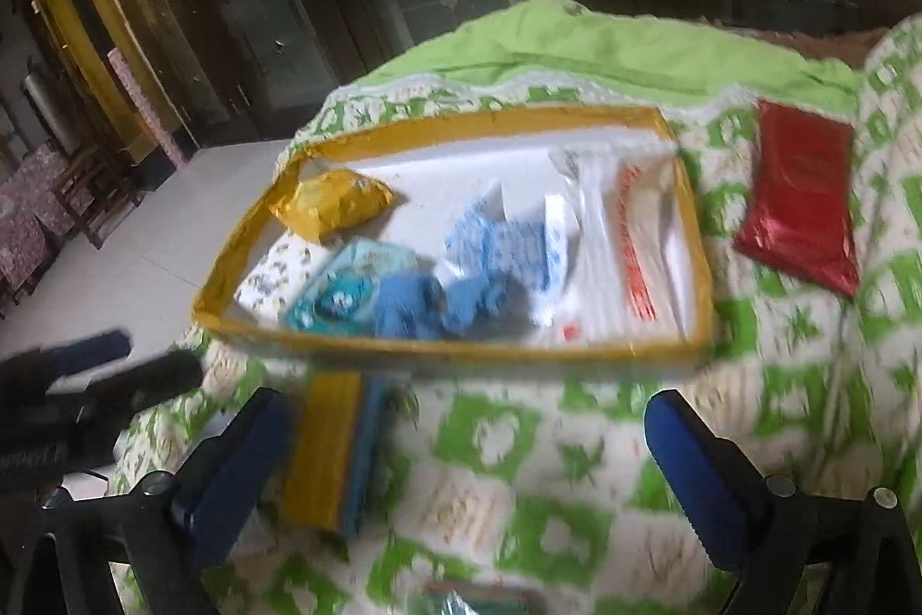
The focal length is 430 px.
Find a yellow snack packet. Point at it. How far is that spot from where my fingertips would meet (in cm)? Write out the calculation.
Where the fingertips would meet: pixel (470, 384), depth ≈ 12.9 cm
Yellow snack packet: pixel (332, 201), depth ≈ 28.1 cm
Ahead = object depth − fingertip depth = 28.1 − 12.9 = 15.2 cm
Right of the fingertips ≈ -9.3 cm
Down from the fingertips ≈ -8.0 cm
Total distance = √(ahead² + right² + down²) = √(15.2² + (-9.3)² + (-8.0)²) = 19.5 cm
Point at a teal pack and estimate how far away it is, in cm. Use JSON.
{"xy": [339, 297], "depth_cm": 25.2}
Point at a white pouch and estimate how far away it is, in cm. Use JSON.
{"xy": [622, 238], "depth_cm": 19.9}
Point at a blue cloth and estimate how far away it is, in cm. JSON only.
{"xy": [431, 305], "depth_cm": 20.8}
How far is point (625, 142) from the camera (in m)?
0.286
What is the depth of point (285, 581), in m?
0.158
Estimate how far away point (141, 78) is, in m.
1.799
